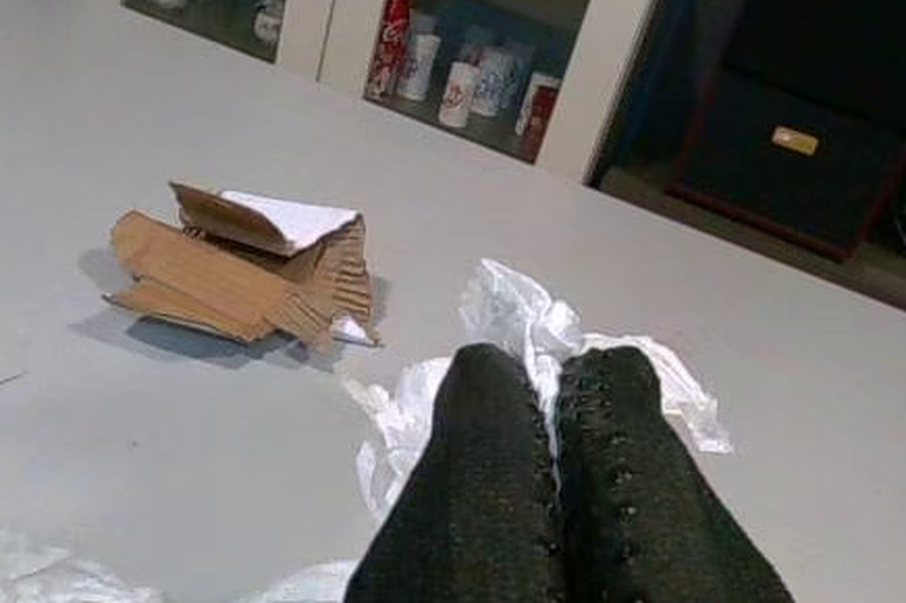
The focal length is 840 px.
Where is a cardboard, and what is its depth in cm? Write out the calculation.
Pixel: (225, 273)
Edge pixels: (114, 247), (370, 288)
Size in the image = √((370 − 114)² + (288 − 247)²) = 259 px
Real size ≈ 10.2 cm
Depth = focal length × real size / size in the image = 840 × 10.2 / 259 = 33.1 cm
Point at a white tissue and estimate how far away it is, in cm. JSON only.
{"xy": [508, 308], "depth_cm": 11.2}
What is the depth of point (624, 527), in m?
0.066
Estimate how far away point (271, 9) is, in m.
1.129
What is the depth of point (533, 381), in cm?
9.6
